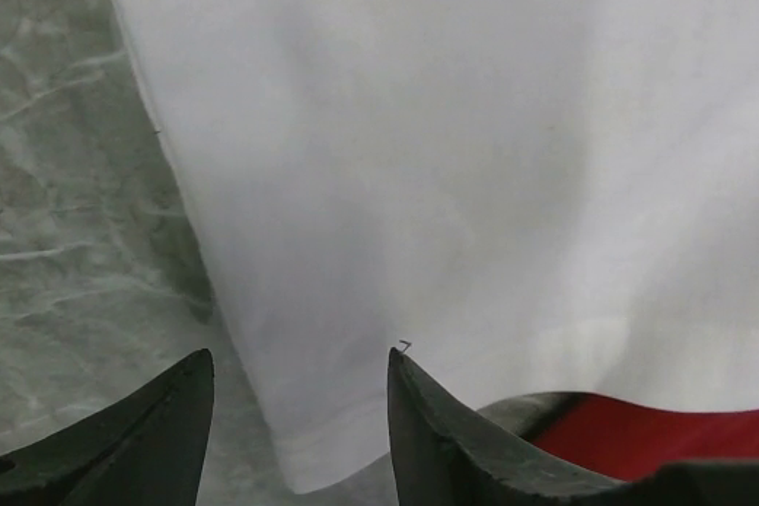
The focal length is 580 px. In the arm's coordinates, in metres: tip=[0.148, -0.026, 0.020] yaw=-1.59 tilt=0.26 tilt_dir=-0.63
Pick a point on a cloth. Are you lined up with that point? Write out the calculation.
Cloth: at (491, 156)
Spot straight below the gripper: (291, 327)
Gap right in the picture ≈ 0.050 m
Gap up in the picture ≈ 0.048 m
Picture right, in the arm's axes = (cos(yaw), sin(yaw)) = (cos(-1.59), sin(-1.59)) = (-0.019, -1.000)
Picture up, in the arm's axes = (-sin(yaw), cos(yaw)) = (1.000, -0.019)
Move = gap right × picture right + gap up × picture up = 0.050 × (-0.019, -1.000) + 0.048 × (1.000, -0.019) = (0.047, -0.051) m
Target = tip + move = (0.148, -0.026) + (0.047, -0.051) = (0.195, -0.077) m
Distance to move = √(0.047² + (-0.051)²) = 0.069 m
Lined up (within 0.02 m)? 0.069 ≥ 0.02, so no
